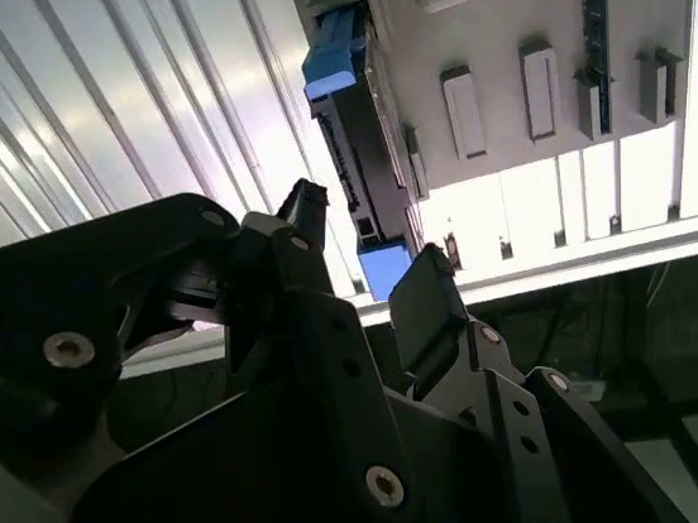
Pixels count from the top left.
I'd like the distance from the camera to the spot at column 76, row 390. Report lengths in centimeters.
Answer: 6.0 cm
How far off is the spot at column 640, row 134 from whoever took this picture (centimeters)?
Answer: 33.7 cm
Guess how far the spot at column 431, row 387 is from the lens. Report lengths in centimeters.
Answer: 12.0 cm
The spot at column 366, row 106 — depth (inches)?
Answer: 6.8 in
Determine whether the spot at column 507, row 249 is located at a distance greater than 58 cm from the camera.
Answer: no
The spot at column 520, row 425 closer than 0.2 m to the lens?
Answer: yes
